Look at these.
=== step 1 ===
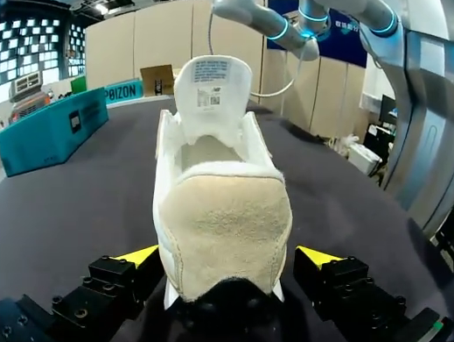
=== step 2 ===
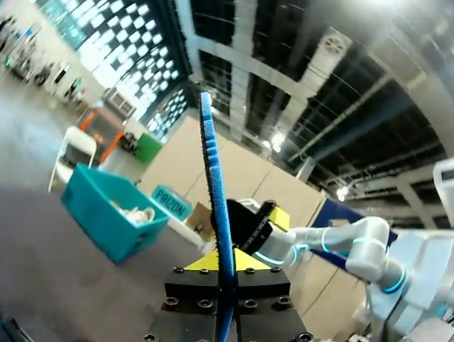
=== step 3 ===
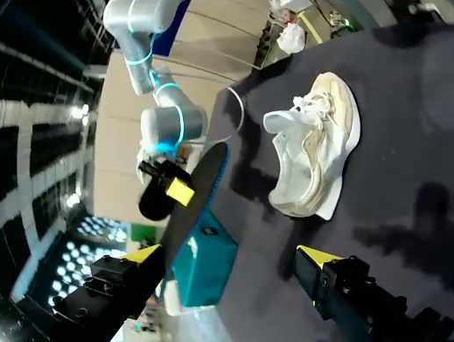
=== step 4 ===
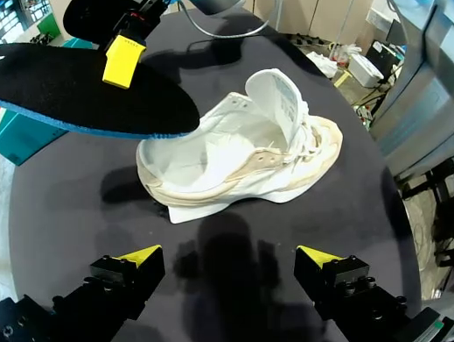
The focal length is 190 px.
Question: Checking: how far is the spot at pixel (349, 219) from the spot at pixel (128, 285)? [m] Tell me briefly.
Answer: Approximately 0.301m.

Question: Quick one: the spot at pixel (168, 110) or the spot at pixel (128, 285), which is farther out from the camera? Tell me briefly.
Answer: The spot at pixel (168, 110) is the farther one.

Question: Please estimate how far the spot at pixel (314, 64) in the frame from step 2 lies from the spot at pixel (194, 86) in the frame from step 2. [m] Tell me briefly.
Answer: It's about 5.843m.

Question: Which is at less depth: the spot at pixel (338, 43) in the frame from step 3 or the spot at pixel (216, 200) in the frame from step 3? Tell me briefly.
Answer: the spot at pixel (338, 43) in the frame from step 3

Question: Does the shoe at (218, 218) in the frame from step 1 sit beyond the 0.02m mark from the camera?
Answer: Yes

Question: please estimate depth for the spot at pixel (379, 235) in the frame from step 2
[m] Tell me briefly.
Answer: Close to 0.384m.

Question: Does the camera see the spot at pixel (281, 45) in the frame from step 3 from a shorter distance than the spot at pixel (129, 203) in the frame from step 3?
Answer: Yes

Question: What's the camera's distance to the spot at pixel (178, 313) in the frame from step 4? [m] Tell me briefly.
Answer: About 0.189m.

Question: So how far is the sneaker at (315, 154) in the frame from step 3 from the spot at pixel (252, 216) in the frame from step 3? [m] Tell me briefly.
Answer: Straight line: 0.330m.

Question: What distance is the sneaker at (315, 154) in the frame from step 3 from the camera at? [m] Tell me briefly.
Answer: Somewhere near 0.257m.

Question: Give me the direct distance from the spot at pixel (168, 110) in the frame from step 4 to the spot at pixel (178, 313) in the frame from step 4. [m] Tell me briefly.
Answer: Straight line: 0.243m.

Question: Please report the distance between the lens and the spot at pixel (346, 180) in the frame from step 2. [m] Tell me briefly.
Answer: That's 6.888m.

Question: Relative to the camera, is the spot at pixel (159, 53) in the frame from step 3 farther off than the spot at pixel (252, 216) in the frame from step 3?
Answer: Yes

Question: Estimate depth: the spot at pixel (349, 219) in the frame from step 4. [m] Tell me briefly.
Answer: 0.241m or so.

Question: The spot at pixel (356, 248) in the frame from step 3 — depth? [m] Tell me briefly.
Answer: Around 0.234m.

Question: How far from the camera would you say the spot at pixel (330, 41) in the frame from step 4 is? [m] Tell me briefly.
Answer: Approximately 1.778m.

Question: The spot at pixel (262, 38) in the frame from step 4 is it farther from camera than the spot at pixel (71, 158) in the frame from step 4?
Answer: Yes

